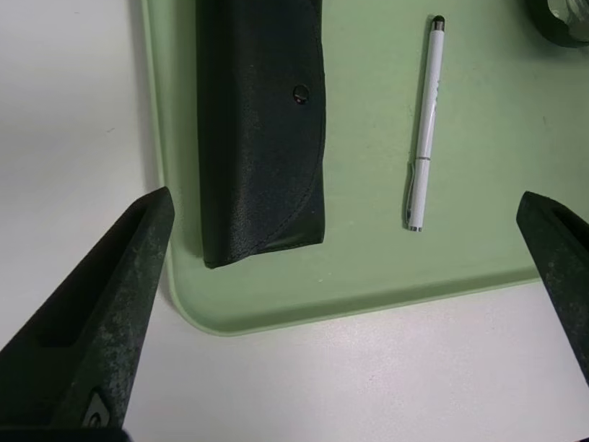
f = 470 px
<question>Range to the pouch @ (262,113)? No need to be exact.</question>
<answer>23 cm.</answer>
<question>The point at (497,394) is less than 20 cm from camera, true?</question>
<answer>No.</answer>
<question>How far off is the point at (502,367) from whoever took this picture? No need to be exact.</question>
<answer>33 cm.</answer>
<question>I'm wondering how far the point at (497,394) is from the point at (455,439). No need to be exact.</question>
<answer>5 cm.</answer>
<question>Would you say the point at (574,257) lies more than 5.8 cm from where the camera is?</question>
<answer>Yes.</answer>
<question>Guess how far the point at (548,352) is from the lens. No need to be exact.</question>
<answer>35 cm.</answer>
